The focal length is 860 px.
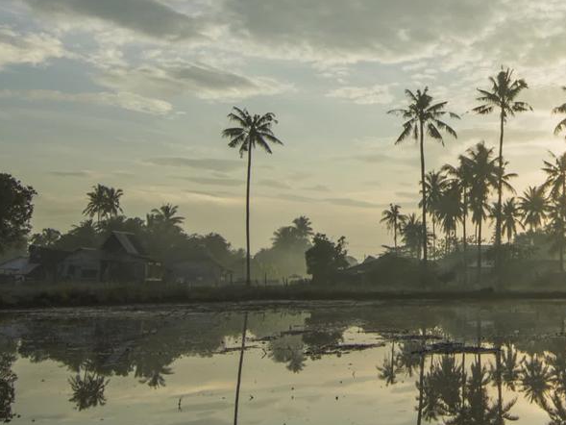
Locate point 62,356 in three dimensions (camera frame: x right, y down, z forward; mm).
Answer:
(-6022, 4103, 27324)

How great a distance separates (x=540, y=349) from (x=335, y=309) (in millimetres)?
28216

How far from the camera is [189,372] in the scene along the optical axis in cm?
2289

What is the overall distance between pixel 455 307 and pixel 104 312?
818 inches

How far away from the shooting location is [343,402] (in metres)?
17.5

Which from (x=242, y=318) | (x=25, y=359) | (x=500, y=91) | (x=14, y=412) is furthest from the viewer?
(x=500, y=91)

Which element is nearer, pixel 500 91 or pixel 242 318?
pixel 242 318

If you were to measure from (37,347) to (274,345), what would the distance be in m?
7.32

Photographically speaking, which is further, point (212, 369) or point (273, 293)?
point (273, 293)

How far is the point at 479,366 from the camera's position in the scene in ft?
72.0

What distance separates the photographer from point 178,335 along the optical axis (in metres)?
35.0

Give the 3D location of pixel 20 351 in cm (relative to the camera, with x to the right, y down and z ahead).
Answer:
(-750, 411, 2866)

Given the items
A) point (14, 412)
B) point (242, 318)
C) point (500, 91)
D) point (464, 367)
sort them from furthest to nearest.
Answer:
point (500, 91), point (242, 318), point (464, 367), point (14, 412)

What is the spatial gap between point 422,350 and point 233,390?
8739 millimetres

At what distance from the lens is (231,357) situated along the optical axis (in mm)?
26364

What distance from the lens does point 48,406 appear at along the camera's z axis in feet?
58.9

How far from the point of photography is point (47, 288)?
6095cm

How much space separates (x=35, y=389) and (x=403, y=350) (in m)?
11.1

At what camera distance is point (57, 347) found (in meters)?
30.2

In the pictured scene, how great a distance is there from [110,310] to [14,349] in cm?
2458

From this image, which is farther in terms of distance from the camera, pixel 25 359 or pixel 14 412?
pixel 25 359

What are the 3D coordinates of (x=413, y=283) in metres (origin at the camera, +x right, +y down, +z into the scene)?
(12.37, 6.63, 79.57)

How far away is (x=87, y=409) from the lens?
17.5 metres
